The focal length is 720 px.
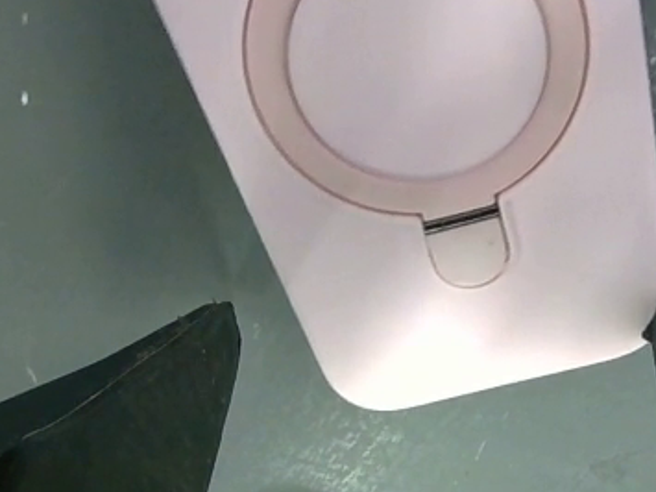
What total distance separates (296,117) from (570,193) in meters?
0.05

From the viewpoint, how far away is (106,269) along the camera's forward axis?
160 mm

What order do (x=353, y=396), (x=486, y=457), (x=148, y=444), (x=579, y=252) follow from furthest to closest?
(x=486, y=457) > (x=353, y=396) > (x=579, y=252) > (x=148, y=444)

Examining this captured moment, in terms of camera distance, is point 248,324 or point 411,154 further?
point 248,324

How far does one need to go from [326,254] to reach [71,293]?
6.1cm

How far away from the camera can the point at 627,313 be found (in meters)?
0.14

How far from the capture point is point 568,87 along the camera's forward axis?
11.7 centimetres

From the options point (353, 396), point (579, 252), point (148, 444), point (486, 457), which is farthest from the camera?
point (486, 457)

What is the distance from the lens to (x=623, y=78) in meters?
0.12

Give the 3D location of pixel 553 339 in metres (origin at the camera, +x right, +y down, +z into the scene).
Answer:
(0.046, 0.019, 0.143)

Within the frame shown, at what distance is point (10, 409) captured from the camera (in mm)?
98

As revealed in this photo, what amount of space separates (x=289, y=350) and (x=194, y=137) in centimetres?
5.4

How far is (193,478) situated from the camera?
0.13 meters

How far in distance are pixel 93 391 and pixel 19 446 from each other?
19mm

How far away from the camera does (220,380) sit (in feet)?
0.48

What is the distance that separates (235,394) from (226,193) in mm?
54

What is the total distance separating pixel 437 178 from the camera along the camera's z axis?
128 millimetres

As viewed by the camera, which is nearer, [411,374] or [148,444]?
[148,444]

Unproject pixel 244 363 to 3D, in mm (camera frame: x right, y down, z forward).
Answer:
(-18, 27, 171)

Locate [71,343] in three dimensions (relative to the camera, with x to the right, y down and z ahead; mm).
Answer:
(-56, 22, 171)

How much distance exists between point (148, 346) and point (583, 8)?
8.9 cm

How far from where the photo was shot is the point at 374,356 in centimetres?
14.9

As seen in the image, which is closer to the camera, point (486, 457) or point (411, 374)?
point (411, 374)
